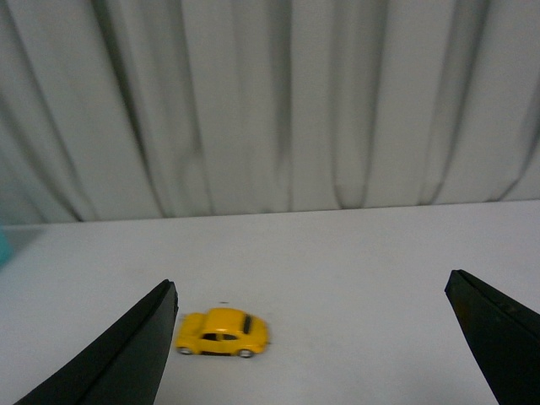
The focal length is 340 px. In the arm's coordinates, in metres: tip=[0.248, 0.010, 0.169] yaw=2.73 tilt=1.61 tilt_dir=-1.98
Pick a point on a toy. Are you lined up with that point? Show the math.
Toy: at (221, 333)
Where the gripper would land if lowered straight down: below the image
Gap right in the image ≈ -0.075 m
Gap up in the image ≈ 0.174 m
Image right, in the arm's axes = (cos(yaw), sin(yaw)) = (cos(2.73), sin(2.73)) = (-0.916, 0.400)
Image up, in the arm's axes = (-sin(yaw), cos(yaw)) = (-0.400, -0.916)
Move = gap right × image right + gap up × image up = -0.075 × (-0.916, 0.400) + 0.174 × (-0.400, -0.916) = (-0.001, -0.189) m
Goal = tip + move = (0.248, 0.010) + (-0.001, -0.189) = (0.247, -0.179) m
Distance to move = √((-0.001)² + (-0.189)²) = 0.189 m
Lined up (within 0.02 m)? 0.189 ≥ 0.02, so no
